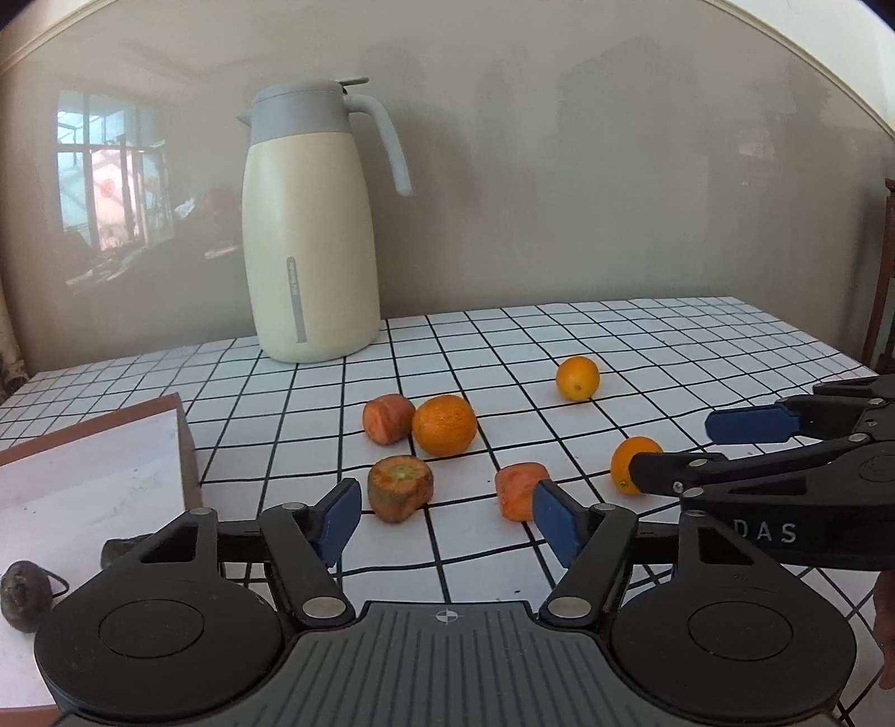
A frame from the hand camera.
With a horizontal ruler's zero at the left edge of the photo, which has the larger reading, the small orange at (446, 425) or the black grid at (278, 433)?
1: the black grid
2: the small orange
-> 2
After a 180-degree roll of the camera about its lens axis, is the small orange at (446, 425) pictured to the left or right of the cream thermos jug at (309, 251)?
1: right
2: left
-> 2
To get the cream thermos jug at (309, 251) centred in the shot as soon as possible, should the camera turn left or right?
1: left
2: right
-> 1
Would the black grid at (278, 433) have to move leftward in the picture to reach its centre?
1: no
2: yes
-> 1
